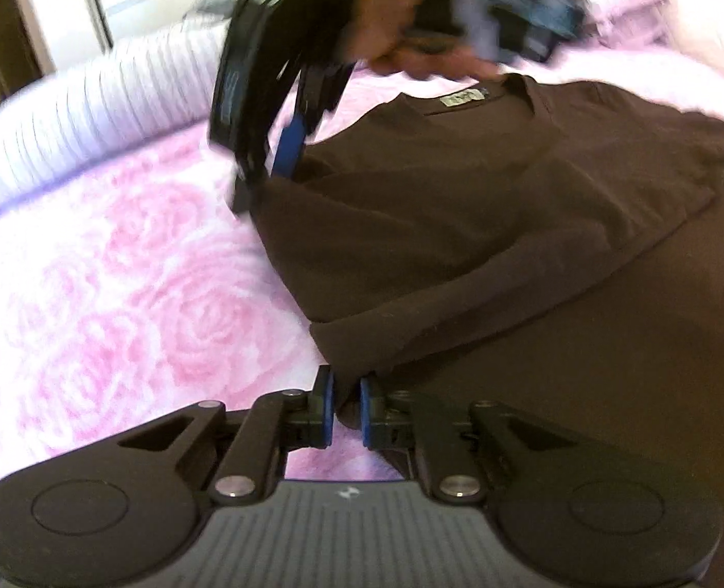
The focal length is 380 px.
Distance between pixel (230, 367) and pixel (195, 331) please
(Unit: cm)
3.7
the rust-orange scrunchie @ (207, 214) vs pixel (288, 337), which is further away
Not in view.
What's the z-distance of pixel (78, 281) from the camera? (Unit: cm)
25.0
Does the photo show a brown shirt? (yes/no)
Yes.
Find the rose-patterned bed and give the pixel.
(124, 264)
